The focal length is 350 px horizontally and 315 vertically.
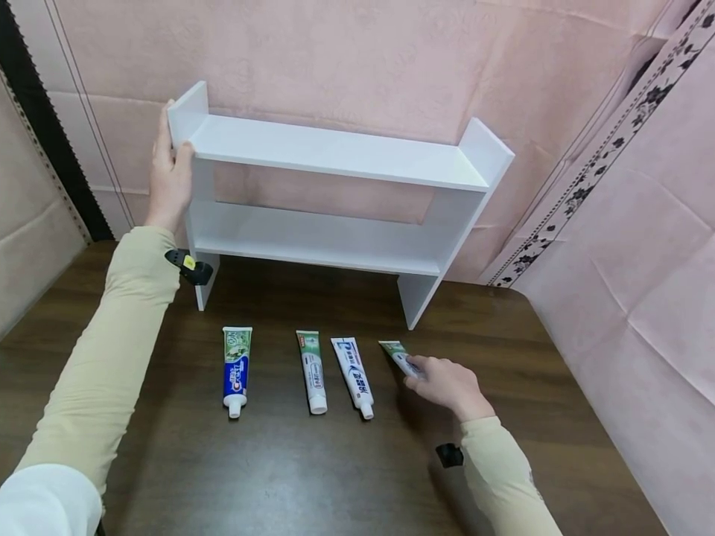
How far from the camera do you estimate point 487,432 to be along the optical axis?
0.432 m

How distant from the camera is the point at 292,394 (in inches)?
21.73

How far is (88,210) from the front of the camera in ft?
2.195

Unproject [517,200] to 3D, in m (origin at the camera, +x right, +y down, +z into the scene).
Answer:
(0.307, -0.145, 0.729)

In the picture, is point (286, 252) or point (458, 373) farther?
point (286, 252)

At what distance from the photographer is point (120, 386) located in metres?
0.296

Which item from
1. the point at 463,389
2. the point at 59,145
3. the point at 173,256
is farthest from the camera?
the point at 59,145

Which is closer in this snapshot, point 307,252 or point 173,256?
point 173,256

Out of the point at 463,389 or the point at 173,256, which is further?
the point at 463,389

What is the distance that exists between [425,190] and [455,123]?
13.3 cm

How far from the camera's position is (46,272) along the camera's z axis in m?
0.606

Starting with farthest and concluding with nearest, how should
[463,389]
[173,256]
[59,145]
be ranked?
[59,145]
[463,389]
[173,256]

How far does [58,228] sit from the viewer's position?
630 mm

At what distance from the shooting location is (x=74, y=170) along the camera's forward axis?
595mm

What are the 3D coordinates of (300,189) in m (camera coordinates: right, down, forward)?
(-0.108, -0.164, 0.660)

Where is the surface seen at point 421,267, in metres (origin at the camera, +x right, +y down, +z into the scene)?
(0.106, -0.001, 0.617)

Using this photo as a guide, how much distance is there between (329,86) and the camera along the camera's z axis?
0.532 meters

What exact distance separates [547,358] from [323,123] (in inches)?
25.32

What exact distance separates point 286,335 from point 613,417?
1.810 ft

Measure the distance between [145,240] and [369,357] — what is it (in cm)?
42.8

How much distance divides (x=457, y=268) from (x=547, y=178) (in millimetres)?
272

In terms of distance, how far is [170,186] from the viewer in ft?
1.279

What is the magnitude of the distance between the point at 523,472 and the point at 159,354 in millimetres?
538
